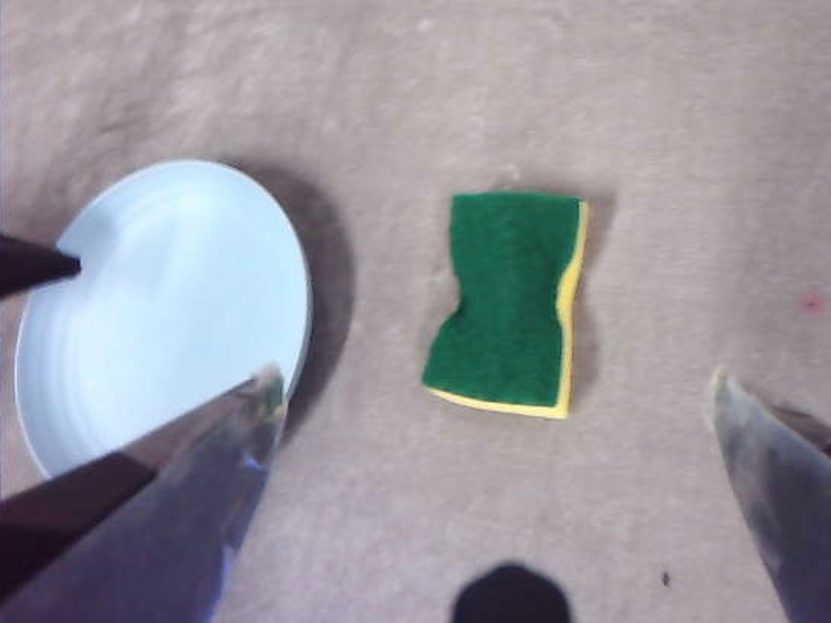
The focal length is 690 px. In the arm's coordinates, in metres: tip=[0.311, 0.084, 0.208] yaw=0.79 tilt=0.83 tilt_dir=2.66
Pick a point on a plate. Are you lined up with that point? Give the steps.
Plate: at (159, 311)
Where the gripper would land if lowered vertically: (632, 484)
Gap right in the image ≈ -0.274 m
Gap up in the image ≈ 0.104 m
Image right, in the arm's axes = (cos(yaw), sin(yaw)) = (cos(0.79), sin(0.79)) = (0.704, 0.710)
Image up, in the arm's axes = (-sin(yaw), cos(yaw)) = (-0.710, 0.704)
Move = gap right × image right + gap up × image up = -0.274 × (0.704, 0.710) + 0.104 × (-0.710, 0.704) = (-0.267, -0.121) m
New position = tip + move = (0.311, 0.084) + (-0.267, -0.121) = (0.044, -0.037) m
Length of the move = √((-0.267)² + (-0.121)²) = 0.293 m
Lined up (within 0.02 m)? 0.293 ≥ 0.02, so no
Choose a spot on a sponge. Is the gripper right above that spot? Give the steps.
Sponge: at (511, 297)
Where the gripper would land if lowered vertically: (632, 484)
Gap right in the image ≈ -0.043 m
Gap up in the image ≈ 0.078 m
Image right, in the arm's axes = (cos(yaw), sin(yaw)) = (cos(0.79), sin(0.79)) = (0.704, 0.710)
Image up, in the arm's axes = (-sin(yaw), cos(yaw)) = (-0.710, 0.704)
Move = gap right × image right + gap up × image up = -0.043 × (0.704, 0.710) + 0.078 × (-0.710, 0.704) = (-0.086, 0.024) m
New position = tip + move = (0.311, 0.084) + (-0.086, 0.024) = (0.225, 0.108) m
Length of the move = √((-0.086)² + 0.024²) = 0.089 m
Lined up (within 0.02 m)? 0.089 ≥ 0.02, so no
